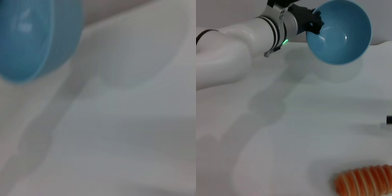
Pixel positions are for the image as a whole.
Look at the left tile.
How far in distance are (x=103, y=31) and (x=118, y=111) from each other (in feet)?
0.577

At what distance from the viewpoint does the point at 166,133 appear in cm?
27.7

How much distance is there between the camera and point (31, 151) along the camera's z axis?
1.441ft

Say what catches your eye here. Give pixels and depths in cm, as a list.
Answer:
- bowl (21,36): 32.6 cm

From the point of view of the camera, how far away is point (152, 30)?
36.3 cm

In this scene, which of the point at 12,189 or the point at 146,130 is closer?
the point at 146,130

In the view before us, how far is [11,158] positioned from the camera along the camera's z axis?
47.3 cm

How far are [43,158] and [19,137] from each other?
0.102 meters

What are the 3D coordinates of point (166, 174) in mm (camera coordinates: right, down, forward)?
(71, 80, 259)

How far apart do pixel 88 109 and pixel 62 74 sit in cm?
12.5

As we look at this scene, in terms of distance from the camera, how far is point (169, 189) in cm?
25.0

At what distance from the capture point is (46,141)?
422 millimetres

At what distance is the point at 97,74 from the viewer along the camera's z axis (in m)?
0.407

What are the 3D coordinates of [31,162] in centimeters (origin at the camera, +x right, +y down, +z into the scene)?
(-11.2, 11.0, 42.4)

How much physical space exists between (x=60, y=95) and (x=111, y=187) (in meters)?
0.209

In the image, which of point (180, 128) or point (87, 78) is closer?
point (180, 128)

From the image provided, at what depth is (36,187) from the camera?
39.0 centimetres
